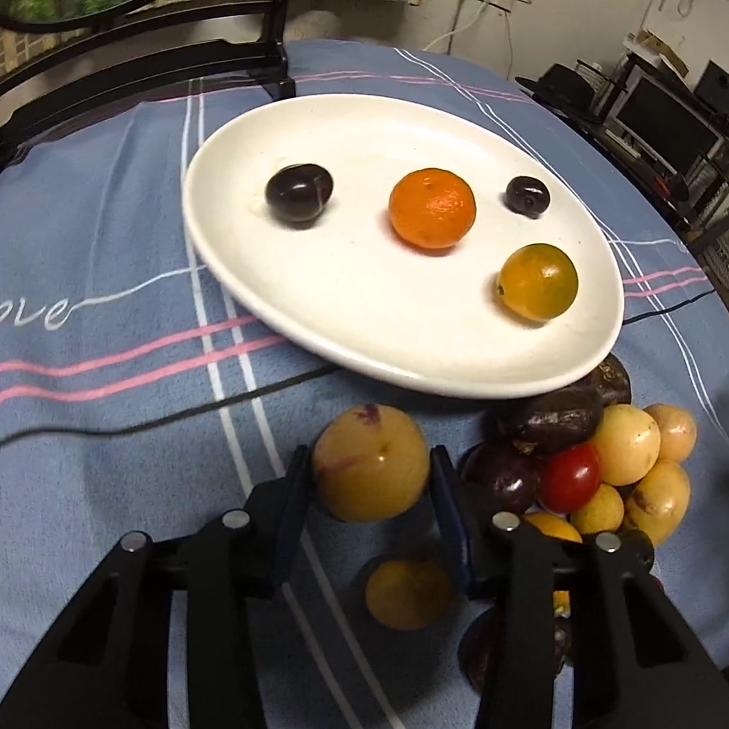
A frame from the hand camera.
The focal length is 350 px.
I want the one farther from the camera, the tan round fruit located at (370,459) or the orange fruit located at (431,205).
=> The orange fruit.
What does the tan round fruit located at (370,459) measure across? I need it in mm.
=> 37 millimetres.
